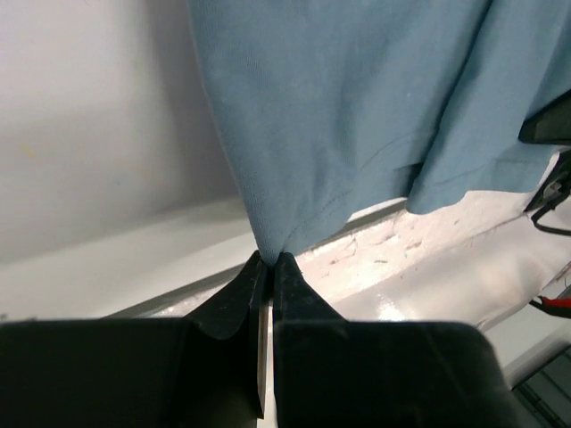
Q1. Tell me: the blue cloth at pixel (357,107) or the spot at pixel (146,71), which is nearer the camera?
A1. The spot at pixel (146,71)

Q2. I want to know how far the spot at pixel (319,308) is from the camera.
A2. Roughly 3.3 inches

Q3. Depth reading at the spot at pixel (300,228)?
A3. Roughly 6.6 inches

